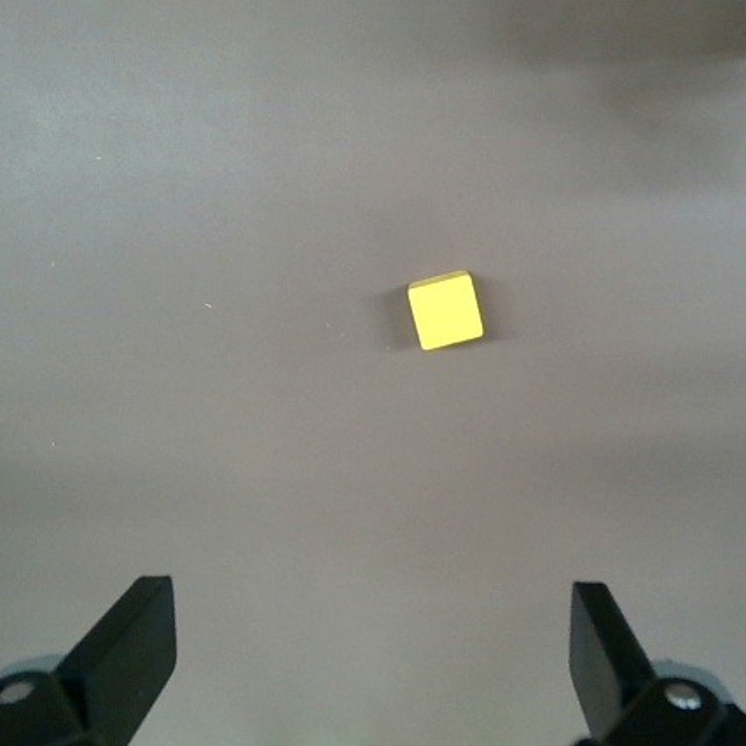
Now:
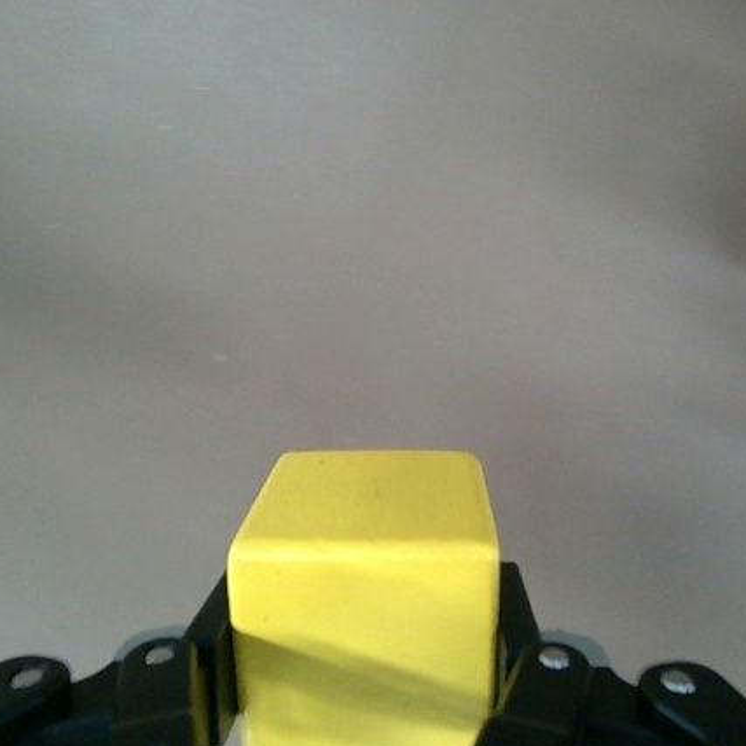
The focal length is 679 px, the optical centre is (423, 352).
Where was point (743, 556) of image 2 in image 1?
[657, 284]
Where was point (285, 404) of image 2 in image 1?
[271, 319]
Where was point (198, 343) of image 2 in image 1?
[191, 303]
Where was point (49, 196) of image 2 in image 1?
[45, 244]
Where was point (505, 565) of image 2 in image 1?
on the gripper
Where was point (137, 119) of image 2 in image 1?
[80, 161]
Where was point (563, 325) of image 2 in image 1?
[440, 170]
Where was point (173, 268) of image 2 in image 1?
[150, 255]
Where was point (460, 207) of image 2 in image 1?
[327, 118]
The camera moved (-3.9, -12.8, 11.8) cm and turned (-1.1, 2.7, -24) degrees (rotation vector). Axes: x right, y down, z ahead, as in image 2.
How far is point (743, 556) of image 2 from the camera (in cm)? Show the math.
Match in image 1: (657, 284)
Lens distortion: small
Without the rotation = (657, 284) rotated by (1.1, -2.7, 24) degrees = (633, 365)
Shift in y = 365 - 556 = -191 px
Pixels from centre = 365 - 352 = 13 px
Depth = (focal length * move down - pixels from centre * move ahead) / shift = (679 * (-12.8) - 13 * 11.8) / (-191) = (-8691.2 - 153.4) / (-191) = -8844.6 / (-191) = 46.3 cm
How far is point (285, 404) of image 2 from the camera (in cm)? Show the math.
Match in image 1: (271, 319)
Lens distortion: small
Without the rotation = (271, 319) rotated by (1.1, -2.7, 24) degrees = (267, 239)
Shift in y = 239 - 404 = -165 px
Pixels from centre = 239 - 352 = -113 px
Depth = (focal length * move down - pixels from centre * move ahead) / shift = (679 * (-12.8) - (-113) * 11.8) / (-165) = (-8691.2 - (-1333.4)) / (-165) = -7357.8 / (-165) = 44.6 cm
